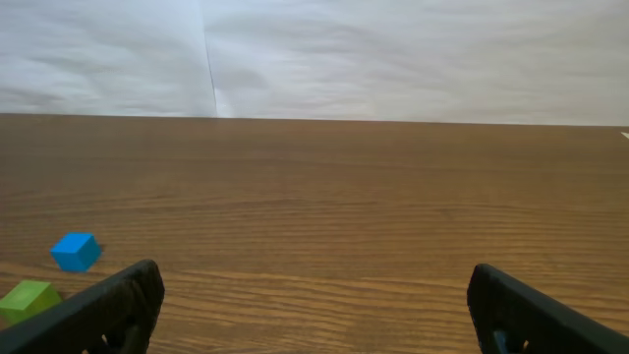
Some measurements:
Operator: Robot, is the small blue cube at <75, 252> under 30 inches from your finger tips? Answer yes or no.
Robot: Yes
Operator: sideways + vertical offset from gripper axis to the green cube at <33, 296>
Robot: 23.0 centimeters left / 13.3 centimeters down
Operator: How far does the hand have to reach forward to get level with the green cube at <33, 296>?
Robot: 10.7 centimeters
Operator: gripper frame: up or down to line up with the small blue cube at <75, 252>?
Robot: Down
